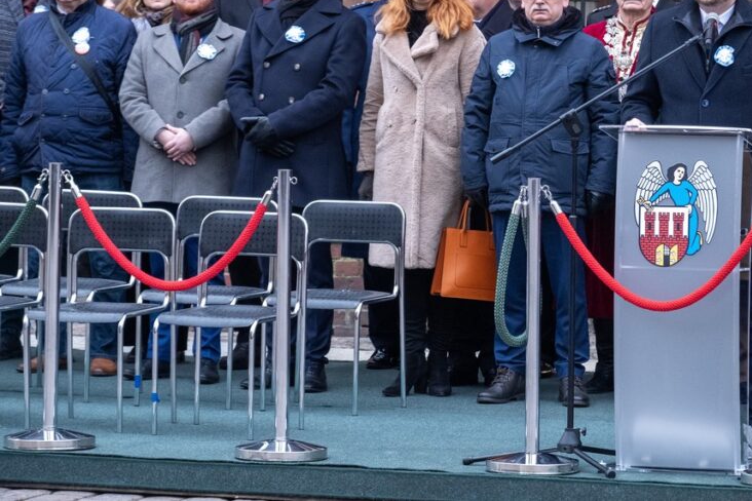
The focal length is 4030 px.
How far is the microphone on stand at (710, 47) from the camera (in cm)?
1523.8
